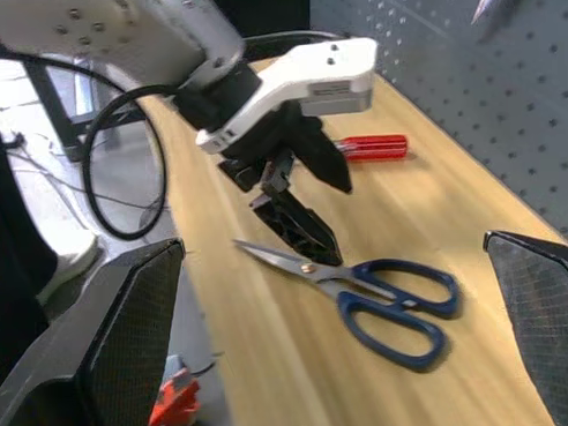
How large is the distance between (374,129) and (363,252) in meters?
0.164

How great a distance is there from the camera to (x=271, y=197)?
11.62 inches

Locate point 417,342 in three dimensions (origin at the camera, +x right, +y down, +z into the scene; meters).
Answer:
(0.088, 0.086, 0.300)

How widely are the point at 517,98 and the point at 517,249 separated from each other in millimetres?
310

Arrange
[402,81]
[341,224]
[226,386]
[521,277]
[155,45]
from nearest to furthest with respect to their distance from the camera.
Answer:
[521,277] → [155,45] → [226,386] → [341,224] → [402,81]

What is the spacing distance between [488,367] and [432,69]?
289 mm

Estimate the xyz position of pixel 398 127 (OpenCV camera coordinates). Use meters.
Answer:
(0.118, -0.088, 0.469)

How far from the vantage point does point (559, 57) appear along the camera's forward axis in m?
0.307

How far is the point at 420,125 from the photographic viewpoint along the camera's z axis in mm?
468

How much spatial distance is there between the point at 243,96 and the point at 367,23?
13.36 inches

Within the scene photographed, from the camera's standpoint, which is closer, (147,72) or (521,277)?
(521,277)

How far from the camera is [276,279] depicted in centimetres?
34.4

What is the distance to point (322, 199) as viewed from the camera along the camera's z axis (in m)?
0.403

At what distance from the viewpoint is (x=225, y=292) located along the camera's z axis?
0.337m

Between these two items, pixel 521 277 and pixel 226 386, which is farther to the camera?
pixel 226 386

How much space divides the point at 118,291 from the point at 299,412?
0.747 feet

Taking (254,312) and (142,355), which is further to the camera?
(254,312)

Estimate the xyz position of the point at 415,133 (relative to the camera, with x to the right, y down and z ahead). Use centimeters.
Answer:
(13.3, -8.1, 46.0)

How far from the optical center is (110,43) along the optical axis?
22.9 cm

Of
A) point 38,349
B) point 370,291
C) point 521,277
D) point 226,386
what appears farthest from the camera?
point 370,291

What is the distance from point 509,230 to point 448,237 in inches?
1.95

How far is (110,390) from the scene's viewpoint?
0.218 feet

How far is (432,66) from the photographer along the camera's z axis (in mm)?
444
